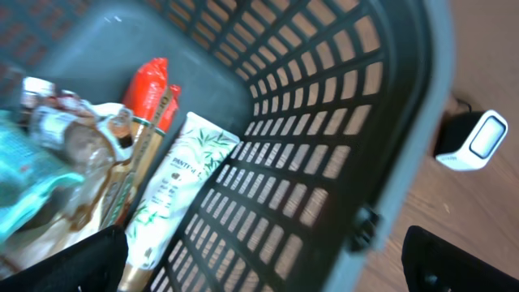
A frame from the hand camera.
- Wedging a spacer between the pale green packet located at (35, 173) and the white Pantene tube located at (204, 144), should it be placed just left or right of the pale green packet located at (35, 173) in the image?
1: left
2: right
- 2
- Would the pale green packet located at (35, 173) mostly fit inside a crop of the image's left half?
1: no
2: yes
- 2
